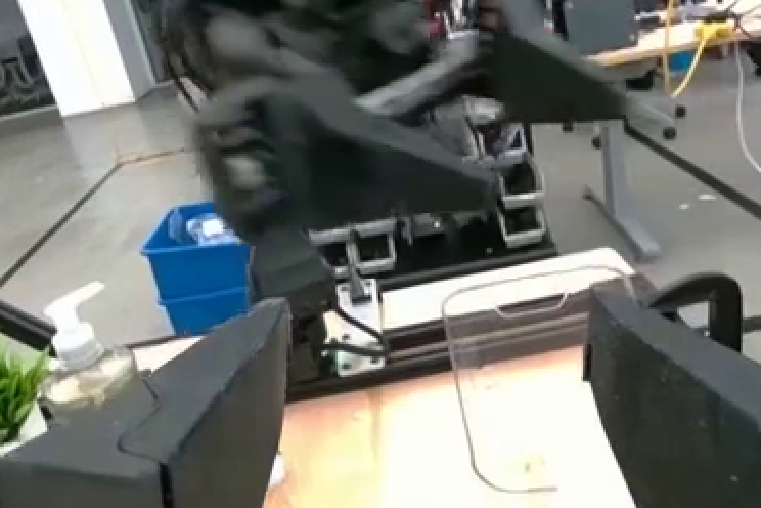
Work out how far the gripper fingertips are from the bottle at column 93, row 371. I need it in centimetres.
38.9
